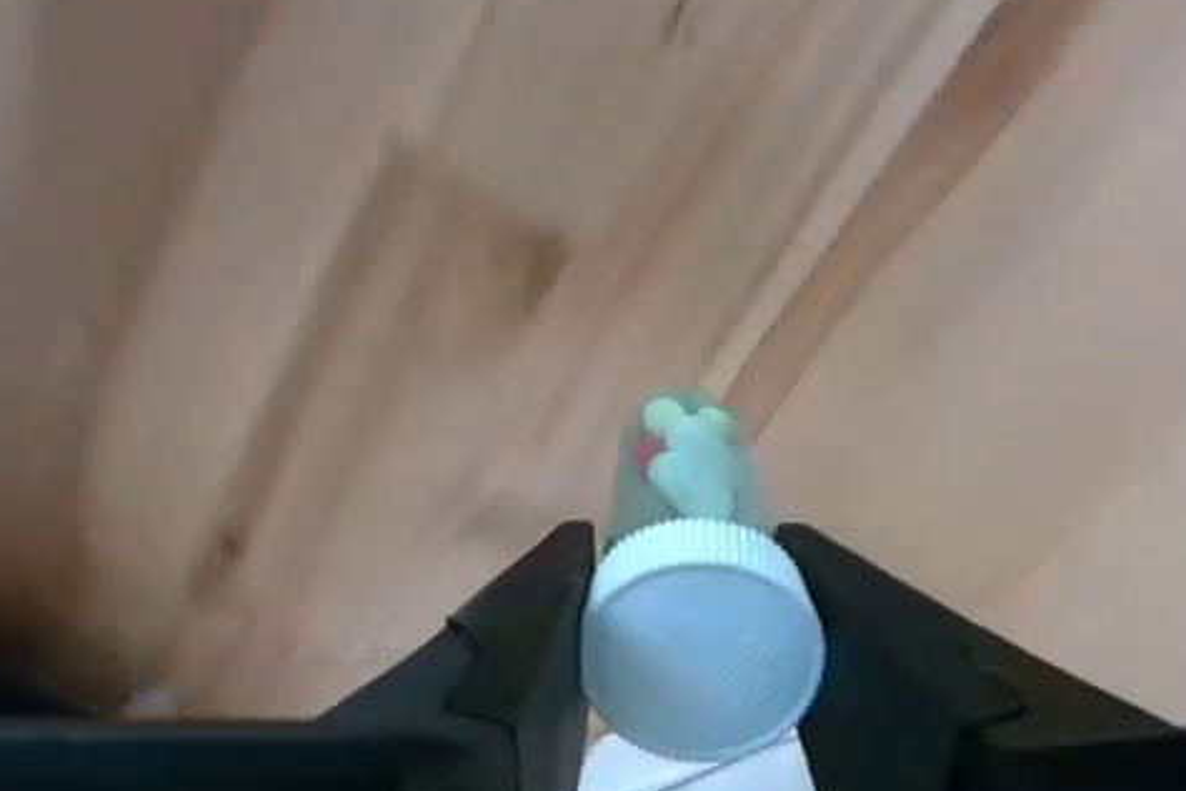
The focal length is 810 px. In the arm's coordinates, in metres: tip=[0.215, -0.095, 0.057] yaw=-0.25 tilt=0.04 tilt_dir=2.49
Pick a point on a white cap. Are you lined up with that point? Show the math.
White cap: at (699, 642)
Spot straight below the gripper: (697, 563)
Gap right in the picture ≈ -0.002 m
Gap up in the picture ≈ 0.007 m (measured parallel to the ground, though from here the point appears below the landing spot)
Picture right, in the arm's axes = (cos(yaw), sin(yaw)) = (cos(-0.25), sin(-0.25)) = (0.969, -0.247)
Picture up, in the arm's axes = (-sin(yaw), cos(yaw)) = (0.247, 0.969)
Move = gap right × picture right + gap up × picture up = -0.002 × (0.969, -0.247) + 0.007 × (0.247, 0.969) = (0.000, 0.007) m
Goal = tip + move = (0.215, -0.095) + (0.000, 0.007) = (0.215, -0.088) m
Distance to move = √(0.000² + 0.007²) = 0.007 m
Lined up (within 0.02 m)? 0.007 < 0.02, so yes
